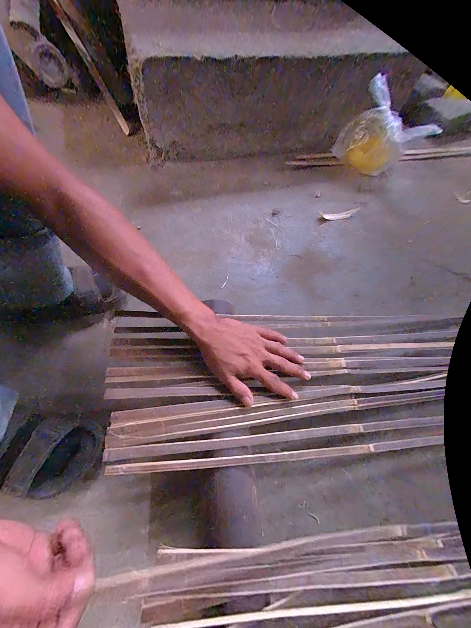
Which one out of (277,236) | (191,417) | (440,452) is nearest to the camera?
(191,417)

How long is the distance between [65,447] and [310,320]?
0.43m

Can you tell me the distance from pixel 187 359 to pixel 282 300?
24.7 centimetres

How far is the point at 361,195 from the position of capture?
0.59 m

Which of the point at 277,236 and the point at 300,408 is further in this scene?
the point at 277,236

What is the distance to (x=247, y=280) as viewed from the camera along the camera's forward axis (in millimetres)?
480

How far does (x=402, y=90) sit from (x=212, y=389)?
0.86 m

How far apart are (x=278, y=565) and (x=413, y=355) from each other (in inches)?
14.43

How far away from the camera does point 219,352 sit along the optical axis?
28.6 centimetres

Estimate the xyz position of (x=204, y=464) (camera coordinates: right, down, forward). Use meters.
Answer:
(-0.038, 0.186, 0.264)

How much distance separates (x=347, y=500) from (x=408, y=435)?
137 mm

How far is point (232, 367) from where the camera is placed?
0.29m

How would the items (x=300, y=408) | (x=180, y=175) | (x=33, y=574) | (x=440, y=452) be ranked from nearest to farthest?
(x=33, y=574) → (x=300, y=408) → (x=440, y=452) → (x=180, y=175)

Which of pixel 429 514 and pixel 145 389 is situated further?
pixel 429 514

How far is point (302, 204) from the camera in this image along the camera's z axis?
560 mm

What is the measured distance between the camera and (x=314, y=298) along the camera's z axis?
46.4 cm

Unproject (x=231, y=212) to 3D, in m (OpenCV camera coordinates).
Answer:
(-0.010, -0.272, 0.572)

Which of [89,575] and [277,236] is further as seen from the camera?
[277,236]

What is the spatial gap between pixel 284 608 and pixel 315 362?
269 mm

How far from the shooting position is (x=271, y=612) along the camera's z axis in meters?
0.22

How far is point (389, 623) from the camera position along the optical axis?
0.24 m

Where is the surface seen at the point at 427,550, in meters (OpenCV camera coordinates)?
(0.241, 0.296, 0.268)

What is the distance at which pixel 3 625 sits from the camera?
0.15 metres
